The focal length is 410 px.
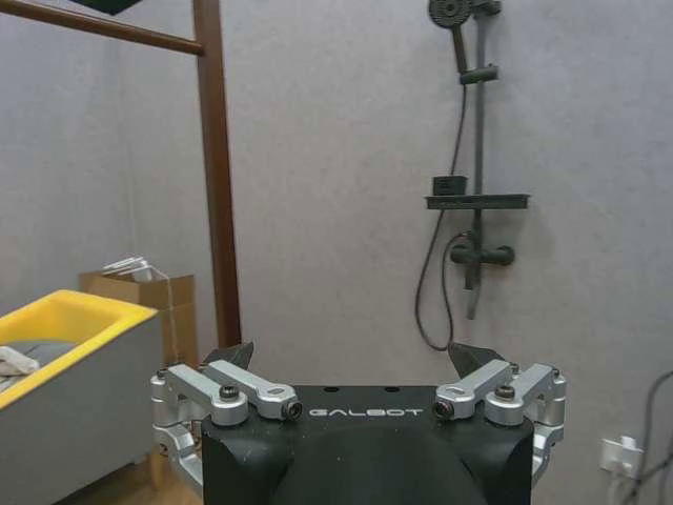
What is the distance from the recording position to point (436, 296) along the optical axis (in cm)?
137.8

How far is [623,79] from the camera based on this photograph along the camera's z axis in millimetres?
1033

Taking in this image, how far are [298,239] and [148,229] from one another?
0.969 meters

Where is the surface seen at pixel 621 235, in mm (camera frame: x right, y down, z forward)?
(755, -55, 1073)

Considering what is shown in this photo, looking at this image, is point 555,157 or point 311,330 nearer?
point 555,157

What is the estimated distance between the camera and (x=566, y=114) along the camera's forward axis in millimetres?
1110

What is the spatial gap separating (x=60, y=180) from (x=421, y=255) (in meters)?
1.710

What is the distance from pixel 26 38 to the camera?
1.796 m

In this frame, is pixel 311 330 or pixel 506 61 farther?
pixel 311 330

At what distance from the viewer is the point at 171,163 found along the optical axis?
2.203 m

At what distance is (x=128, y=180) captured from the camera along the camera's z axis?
2.098 metres

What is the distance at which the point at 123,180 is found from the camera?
2.086m

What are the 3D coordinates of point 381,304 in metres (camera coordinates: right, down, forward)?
(0.176, 0.175, 1.502)

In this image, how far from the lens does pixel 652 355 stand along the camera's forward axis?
1066mm

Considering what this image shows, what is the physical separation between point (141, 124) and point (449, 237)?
1668mm

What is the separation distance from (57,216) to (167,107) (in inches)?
30.08

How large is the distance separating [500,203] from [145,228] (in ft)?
5.832

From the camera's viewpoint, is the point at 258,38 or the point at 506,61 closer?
the point at 506,61

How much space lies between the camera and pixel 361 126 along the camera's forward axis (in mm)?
1465

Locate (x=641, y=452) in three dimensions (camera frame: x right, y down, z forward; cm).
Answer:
(81.9, 52.1, 109.3)

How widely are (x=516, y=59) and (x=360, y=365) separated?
114.1 cm
